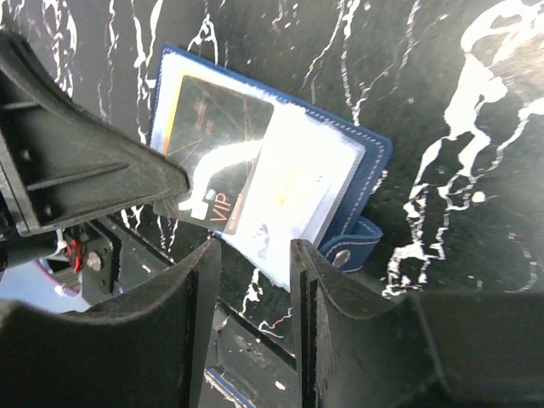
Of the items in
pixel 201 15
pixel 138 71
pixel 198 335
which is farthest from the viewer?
pixel 138 71

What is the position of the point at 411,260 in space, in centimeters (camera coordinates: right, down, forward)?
(6.9, 2.6, 16.5)

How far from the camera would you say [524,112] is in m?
0.13

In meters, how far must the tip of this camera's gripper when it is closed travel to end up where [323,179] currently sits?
0.05

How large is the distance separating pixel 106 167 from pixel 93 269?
202mm

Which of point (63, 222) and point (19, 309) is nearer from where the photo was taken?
point (19, 309)

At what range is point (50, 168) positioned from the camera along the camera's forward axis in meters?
0.17

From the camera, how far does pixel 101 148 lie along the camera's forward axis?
0.576 feet

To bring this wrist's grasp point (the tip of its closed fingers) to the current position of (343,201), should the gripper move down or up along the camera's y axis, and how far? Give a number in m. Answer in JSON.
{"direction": "up", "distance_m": 0.020}

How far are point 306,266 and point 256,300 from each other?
0.13m

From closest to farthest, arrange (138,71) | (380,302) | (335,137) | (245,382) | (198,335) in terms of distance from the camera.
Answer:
(380,302), (198,335), (335,137), (138,71), (245,382)

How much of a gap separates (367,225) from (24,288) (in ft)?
1.72

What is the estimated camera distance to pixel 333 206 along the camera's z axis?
171 millimetres

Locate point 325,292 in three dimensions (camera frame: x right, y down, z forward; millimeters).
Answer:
(13, 21, 83)

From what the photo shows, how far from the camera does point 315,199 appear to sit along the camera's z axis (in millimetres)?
177

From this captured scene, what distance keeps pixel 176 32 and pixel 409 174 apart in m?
0.17

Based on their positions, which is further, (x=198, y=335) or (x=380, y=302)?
(x=198, y=335)

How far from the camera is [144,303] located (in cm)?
7.7

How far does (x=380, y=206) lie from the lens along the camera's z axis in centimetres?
16.7

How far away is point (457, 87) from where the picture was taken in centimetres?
13.7

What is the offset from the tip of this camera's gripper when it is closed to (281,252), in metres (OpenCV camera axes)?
(0.013, 0.010, 0.047)

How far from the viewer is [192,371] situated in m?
0.10

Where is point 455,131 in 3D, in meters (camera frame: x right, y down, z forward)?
(0.078, -0.032, 0.141)

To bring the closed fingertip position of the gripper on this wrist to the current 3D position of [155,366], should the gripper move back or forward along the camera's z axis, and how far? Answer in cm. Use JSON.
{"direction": "back", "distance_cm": 8.4}

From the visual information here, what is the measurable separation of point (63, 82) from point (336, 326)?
13.19 inches

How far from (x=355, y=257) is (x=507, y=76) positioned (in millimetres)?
98

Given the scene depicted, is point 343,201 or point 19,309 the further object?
point 343,201
